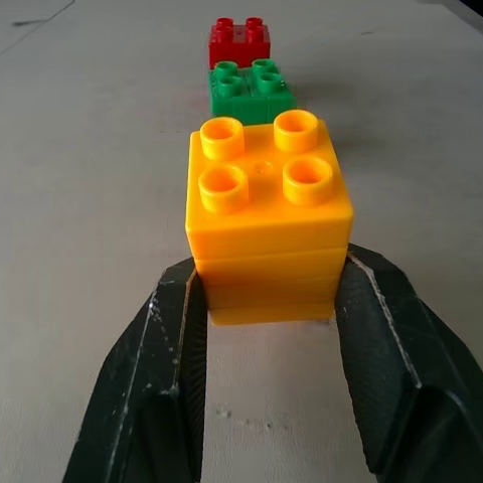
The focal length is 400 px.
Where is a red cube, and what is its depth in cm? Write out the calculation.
Position in the image: (243, 44)
Edges: (208, 44), (268, 41)
Span in the image = sqrt((268 - 208)**2 + (44 - 41)**2) = 60 px
Actual span ~ 3.1 cm
Depth = focal length * actual span / span in the image = 400 * 3.1 / 60 = 20.7 cm
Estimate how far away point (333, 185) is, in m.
0.08
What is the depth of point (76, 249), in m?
0.15
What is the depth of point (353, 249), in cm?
9.0
